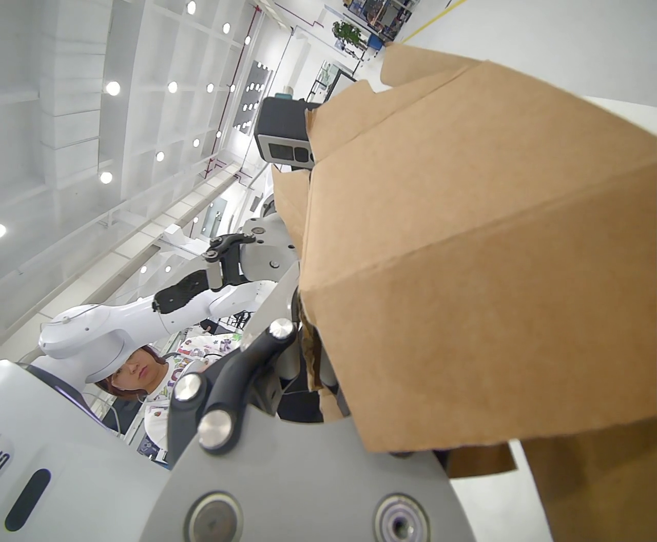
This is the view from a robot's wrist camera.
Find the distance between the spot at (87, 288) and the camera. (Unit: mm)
The depth is 3752 mm.
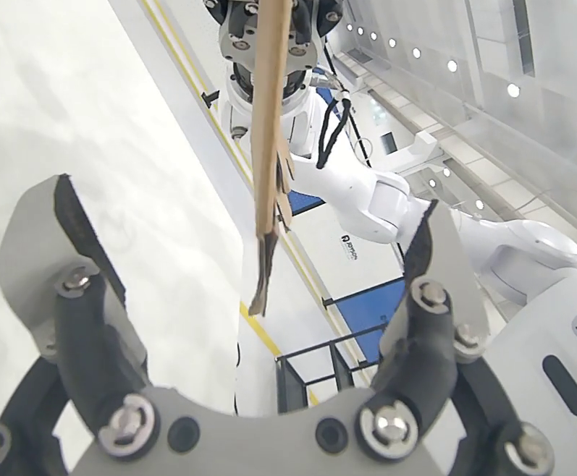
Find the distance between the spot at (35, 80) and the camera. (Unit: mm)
The depth is 315 mm.
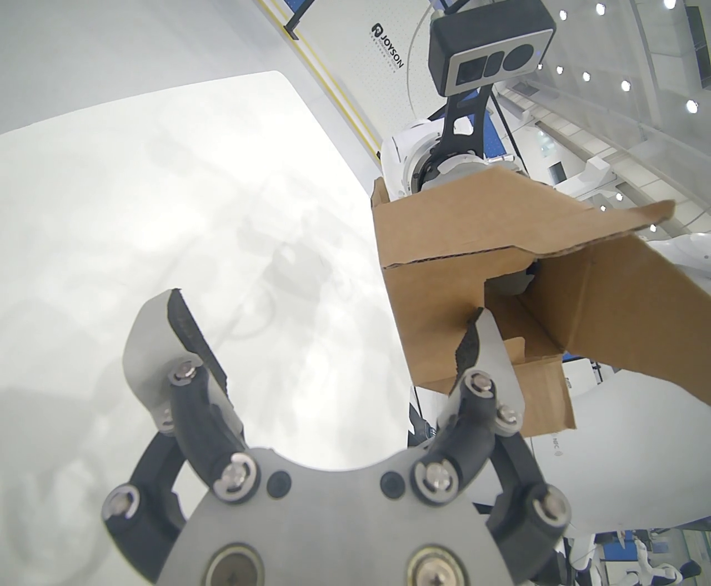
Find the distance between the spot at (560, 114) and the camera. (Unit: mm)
The depth is 4816 mm.
